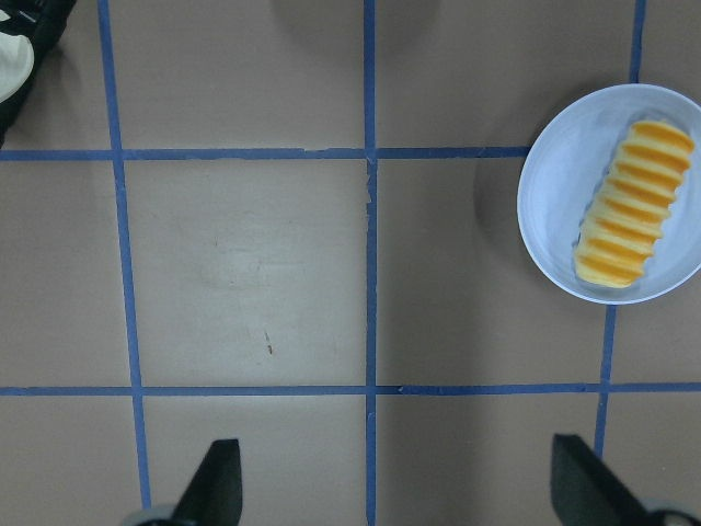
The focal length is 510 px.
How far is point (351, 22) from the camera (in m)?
0.456
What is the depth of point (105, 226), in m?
0.491
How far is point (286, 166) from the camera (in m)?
0.480
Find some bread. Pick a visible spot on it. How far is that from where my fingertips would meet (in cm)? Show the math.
Where the fingertips would meet: pixel (392, 446), depth ≈ 16.0 cm
Bread: pixel (634, 202), depth ≈ 44.5 cm
Ahead = object depth − fingertip depth = 44.5 − 16.0 = 28.5 cm
Right of the fingertips ≈ 23.4 cm
Down from the fingertips ≈ -11.1 cm
Distance = √(ahead² + right² + down²) = √(28.5² + 23.4² + (-11.1)²) = 38.5 cm
